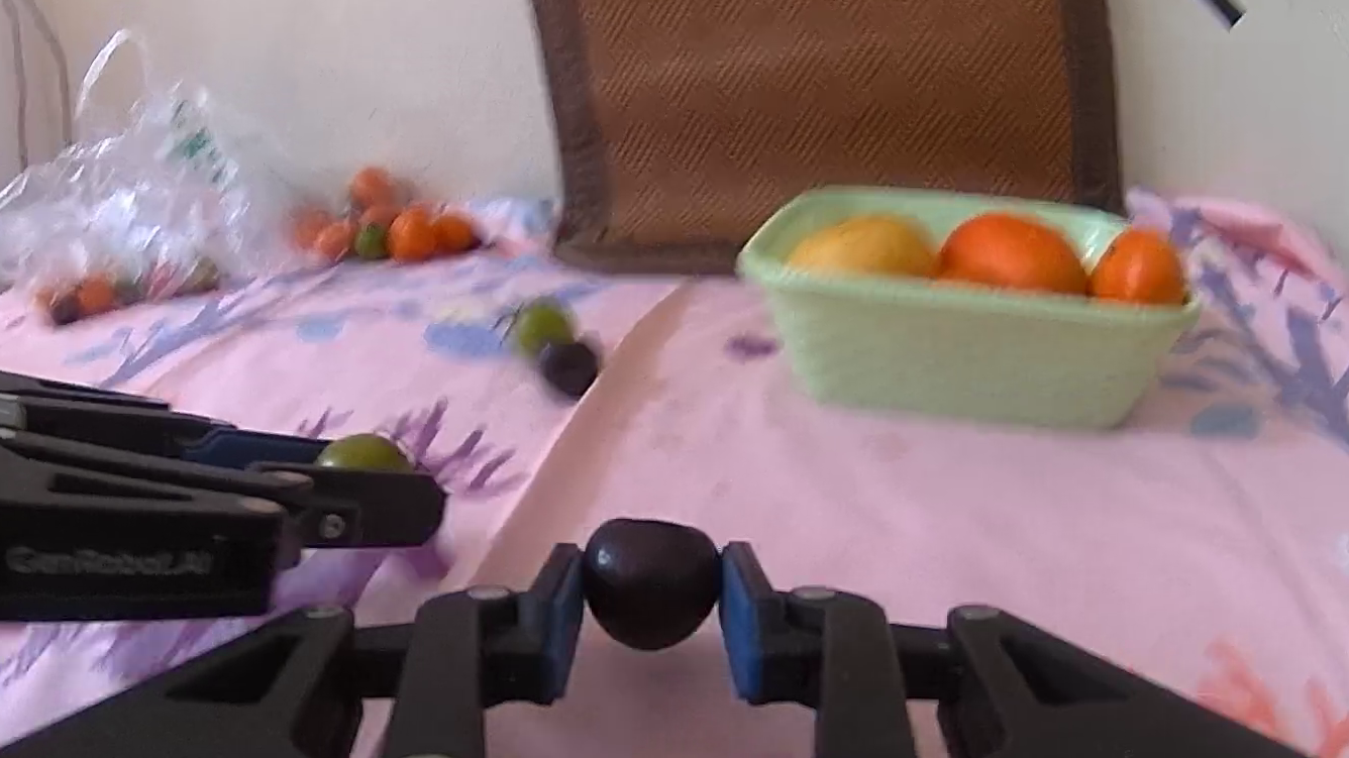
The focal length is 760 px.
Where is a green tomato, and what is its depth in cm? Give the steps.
Location: (543, 325)
Endpoints: (512, 340), (568, 312)
Size in the image = √((568 - 512)² + (340 - 312)²) = 63 px
Real size ≈ 2.6 cm
Depth = focal length × real size / size in the image = 760 × 2.6 / 63 = 31.4 cm
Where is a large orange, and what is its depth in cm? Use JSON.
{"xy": [1015, 252], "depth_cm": 25.3}
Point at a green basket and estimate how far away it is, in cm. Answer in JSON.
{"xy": [874, 343], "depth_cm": 25.1}
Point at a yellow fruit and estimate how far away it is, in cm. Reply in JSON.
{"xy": [874, 243], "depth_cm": 25.7}
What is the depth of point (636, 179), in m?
0.522
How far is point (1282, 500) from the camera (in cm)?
18.8
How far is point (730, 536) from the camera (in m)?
0.209
